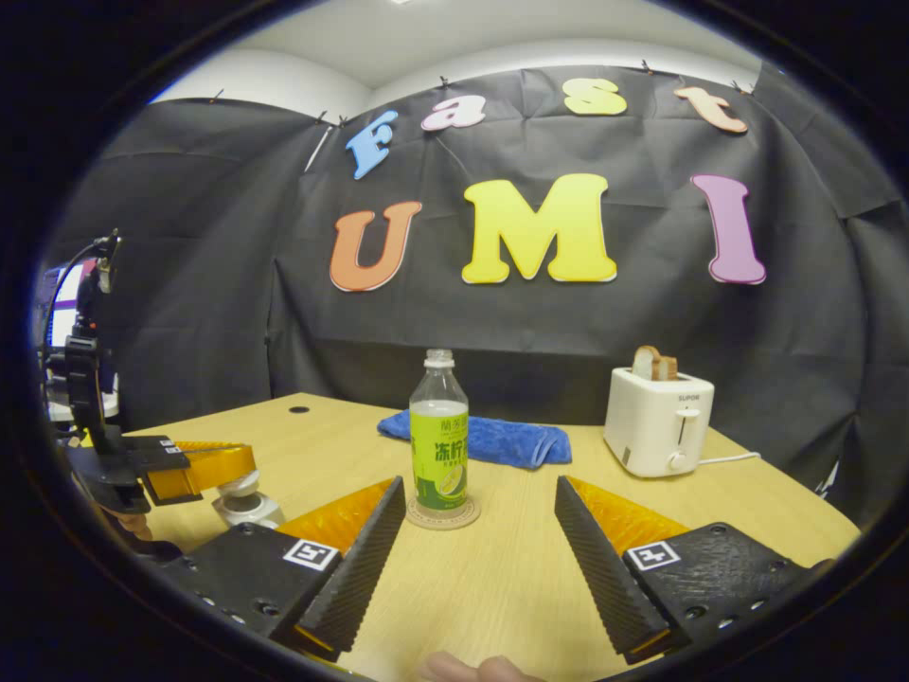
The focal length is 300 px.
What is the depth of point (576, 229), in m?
0.589
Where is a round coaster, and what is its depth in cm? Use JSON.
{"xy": [425, 517], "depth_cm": 28.9}
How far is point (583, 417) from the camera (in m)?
0.617
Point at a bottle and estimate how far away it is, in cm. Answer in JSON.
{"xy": [437, 399], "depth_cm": 28.8}
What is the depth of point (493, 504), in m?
0.332
